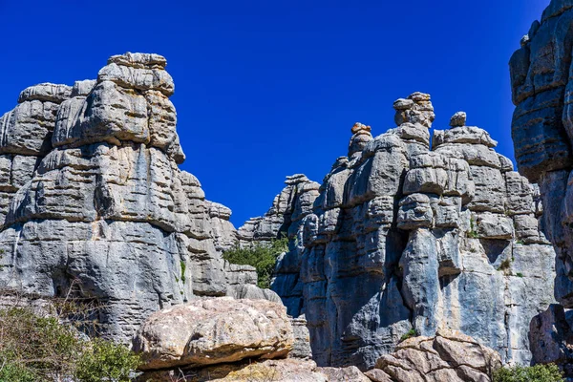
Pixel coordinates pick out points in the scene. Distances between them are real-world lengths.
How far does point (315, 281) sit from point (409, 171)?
608 centimetres

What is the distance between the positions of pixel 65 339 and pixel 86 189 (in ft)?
25.1

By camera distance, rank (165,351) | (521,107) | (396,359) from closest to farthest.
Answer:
1. (165,351)
2. (396,359)
3. (521,107)

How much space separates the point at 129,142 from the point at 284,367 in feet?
35.9

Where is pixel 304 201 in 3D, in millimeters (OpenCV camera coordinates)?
(1056, 599, 48531)

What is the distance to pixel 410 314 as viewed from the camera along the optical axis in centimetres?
2694

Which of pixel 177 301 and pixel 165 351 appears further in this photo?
pixel 177 301

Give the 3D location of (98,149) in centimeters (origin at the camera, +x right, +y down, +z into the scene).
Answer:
(-503, -111, 2175)

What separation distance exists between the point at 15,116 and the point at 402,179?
13.0 meters

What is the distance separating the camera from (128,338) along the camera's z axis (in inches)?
802

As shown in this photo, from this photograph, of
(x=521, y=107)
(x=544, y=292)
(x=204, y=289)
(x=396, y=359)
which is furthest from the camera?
(x=544, y=292)

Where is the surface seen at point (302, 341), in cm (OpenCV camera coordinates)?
(51, 489, 2641)

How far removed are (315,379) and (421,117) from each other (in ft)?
72.9

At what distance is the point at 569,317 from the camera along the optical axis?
17.3m

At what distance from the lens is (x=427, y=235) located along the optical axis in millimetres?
27047

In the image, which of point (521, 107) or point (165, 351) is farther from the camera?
point (521, 107)

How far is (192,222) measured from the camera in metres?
27.1

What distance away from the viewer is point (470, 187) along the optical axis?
29.4 metres

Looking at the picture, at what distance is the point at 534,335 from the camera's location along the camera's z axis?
57.6 feet

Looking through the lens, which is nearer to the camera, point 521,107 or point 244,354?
point 244,354

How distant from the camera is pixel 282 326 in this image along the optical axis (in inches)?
524

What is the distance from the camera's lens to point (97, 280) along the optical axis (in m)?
20.5

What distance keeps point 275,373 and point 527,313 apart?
19634 millimetres
